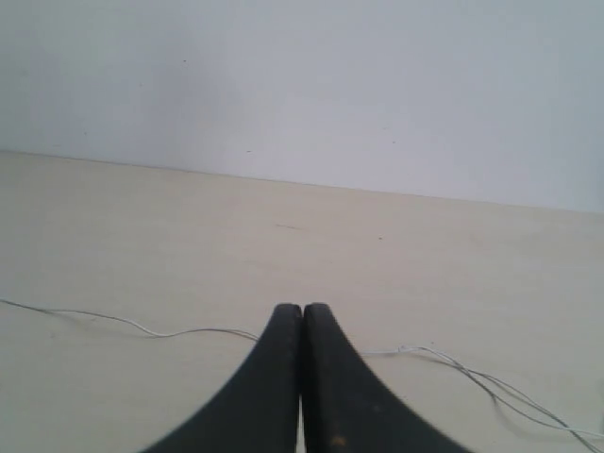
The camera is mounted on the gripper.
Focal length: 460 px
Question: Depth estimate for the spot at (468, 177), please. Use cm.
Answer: about 67.4 cm

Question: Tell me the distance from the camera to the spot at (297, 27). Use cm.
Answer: about 59.6 cm

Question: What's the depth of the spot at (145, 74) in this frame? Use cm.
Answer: about 64.6 cm

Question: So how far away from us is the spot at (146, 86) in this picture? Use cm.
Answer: about 65.3 cm

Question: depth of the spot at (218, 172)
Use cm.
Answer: about 70.3 cm

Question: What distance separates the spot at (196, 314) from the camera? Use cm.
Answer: about 42.4 cm

